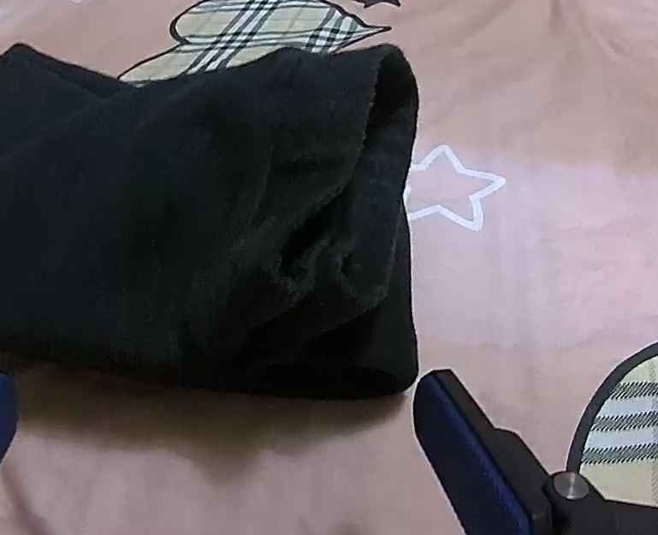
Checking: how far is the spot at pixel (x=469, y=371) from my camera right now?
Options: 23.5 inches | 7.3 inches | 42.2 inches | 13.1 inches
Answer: 7.3 inches
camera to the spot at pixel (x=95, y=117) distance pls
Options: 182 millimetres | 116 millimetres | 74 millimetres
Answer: 182 millimetres
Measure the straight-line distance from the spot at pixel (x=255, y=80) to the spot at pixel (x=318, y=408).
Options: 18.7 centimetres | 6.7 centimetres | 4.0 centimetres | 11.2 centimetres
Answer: 11.2 centimetres
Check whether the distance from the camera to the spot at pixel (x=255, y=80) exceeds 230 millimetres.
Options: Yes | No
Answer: No
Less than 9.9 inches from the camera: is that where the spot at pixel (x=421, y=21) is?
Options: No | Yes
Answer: No
